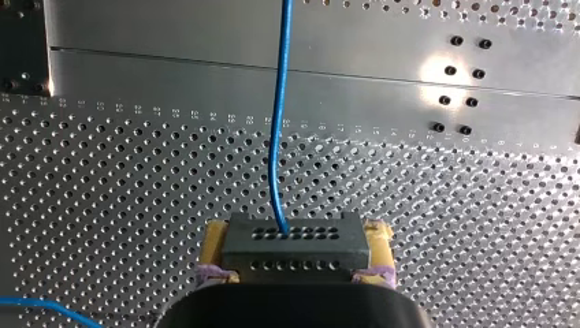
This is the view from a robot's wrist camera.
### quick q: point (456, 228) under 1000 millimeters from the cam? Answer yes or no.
yes

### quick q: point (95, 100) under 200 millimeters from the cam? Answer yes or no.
no

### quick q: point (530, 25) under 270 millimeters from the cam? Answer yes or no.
no

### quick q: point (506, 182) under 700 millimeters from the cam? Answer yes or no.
yes

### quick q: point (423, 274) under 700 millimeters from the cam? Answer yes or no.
yes

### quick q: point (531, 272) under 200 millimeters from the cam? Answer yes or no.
no

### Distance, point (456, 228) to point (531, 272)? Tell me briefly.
Best guess: 117 millimeters.

